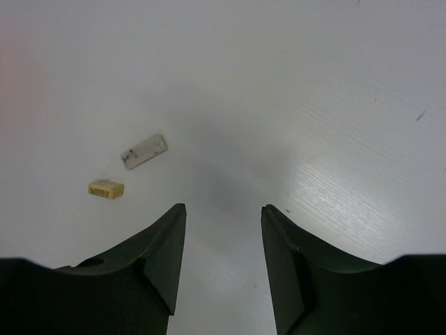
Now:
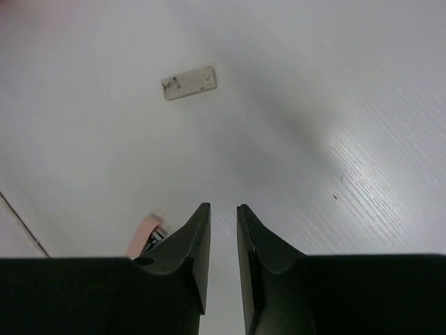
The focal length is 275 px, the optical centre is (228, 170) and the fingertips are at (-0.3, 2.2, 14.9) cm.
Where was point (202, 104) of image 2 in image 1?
[159, 165]
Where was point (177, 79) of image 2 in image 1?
[133, 150]
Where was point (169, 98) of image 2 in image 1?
[130, 168]
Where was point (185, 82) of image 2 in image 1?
[141, 151]
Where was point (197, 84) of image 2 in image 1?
[151, 150]
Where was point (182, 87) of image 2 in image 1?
[139, 156]
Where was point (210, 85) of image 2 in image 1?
[161, 148]
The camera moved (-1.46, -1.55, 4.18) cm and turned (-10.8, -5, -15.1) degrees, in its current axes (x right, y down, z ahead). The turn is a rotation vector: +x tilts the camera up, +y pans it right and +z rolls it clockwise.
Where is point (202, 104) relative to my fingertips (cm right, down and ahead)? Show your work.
Same point in image 1: (159, 165)
Lens distortion: small
Corrected for the turn = (159, 165) rotated by (10.8, 5, 15.1) degrees = (193, 98)
Shift in x = 193 - 202 = -9 px, too small to triangulate
Depth by eye ~ 27.1 cm
Right of the camera = (x - centre x) * depth / focal length = (202 - 228) * 27.1 / 275 = -2.6 cm
Down from the camera = (y - centre y) * depth / focal length = (104 - 170) * 27.1 / 275 = -6.5 cm
Offset = (right, down, depth) - fingertips = (-2.6, -6.5, 27.1) - (-0.3, 2.2, 14.9) = (-2.3, -8.7, 12.2) cm
Between the fingers? no
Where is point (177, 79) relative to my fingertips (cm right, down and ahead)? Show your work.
Same point in image 1: (133, 150)
Lens distortion: small
Corrected for the turn = (133, 150) rotated by (10.8, 5, 15.1) degrees = (171, 77)
Shift in x = 171 - 177 = -6 px, too small to triangulate
Depth by eye ~ 26.6 cm
Right of the camera = (x - centre x) * depth / focal length = (177 - 228) * 26.6 / 275 = -4.9 cm
Down from the camera = (y - centre y) * depth / focal length = (79 - 170) * 26.6 / 275 = -8.8 cm
Offset = (right, down, depth) - fingertips = (-4.9, -8.8, 26.6) - (-0.3, 2.2, 14.9) = (-4.6, -11.0, 11.7) cm
Between the fingers? no
